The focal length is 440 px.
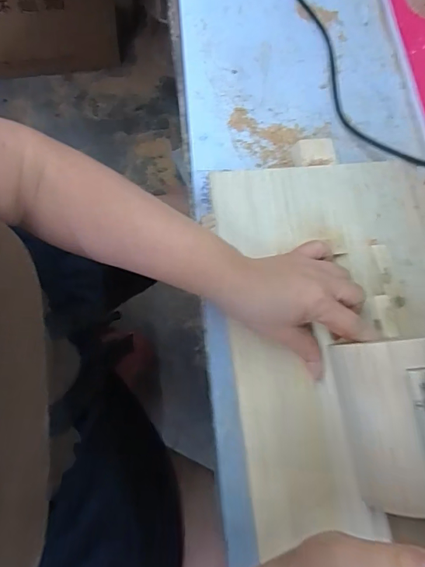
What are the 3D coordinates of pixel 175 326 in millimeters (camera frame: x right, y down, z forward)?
(-98, 88, 1102)

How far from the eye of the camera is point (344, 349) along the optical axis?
1.153 ft

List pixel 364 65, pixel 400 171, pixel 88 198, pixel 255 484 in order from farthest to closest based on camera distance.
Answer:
1. pixel 364 65
2. pixel 400 171
3. pixel 255 484
4. pixel 88 198

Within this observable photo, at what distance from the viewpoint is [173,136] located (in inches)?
45.03

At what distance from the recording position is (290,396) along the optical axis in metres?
0.397

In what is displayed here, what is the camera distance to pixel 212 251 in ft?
1.151

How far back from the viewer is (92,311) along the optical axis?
1.672ft

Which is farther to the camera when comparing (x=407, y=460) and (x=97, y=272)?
(x=97, y=272)

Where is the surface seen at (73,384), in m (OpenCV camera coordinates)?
(-0.132, 0.086, 0.424)

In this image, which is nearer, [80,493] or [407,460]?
[407,460]

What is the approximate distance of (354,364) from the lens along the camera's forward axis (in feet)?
1.144

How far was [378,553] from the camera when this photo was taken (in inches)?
10.35

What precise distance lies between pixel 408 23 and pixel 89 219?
1.573 feet

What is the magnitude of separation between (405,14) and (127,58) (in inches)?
34.15

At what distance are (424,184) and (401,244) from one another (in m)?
0.073

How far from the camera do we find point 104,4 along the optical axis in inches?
33.91

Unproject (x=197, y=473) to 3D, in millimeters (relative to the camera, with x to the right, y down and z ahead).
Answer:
(-25, 209, 585)

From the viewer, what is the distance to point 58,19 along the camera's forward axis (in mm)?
913

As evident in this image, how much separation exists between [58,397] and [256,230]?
0.755 ft

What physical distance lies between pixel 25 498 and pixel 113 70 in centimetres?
116.9

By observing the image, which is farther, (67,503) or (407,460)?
(67,503)

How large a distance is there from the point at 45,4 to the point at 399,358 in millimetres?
966

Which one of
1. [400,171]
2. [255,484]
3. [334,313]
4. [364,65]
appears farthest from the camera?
[364,65]
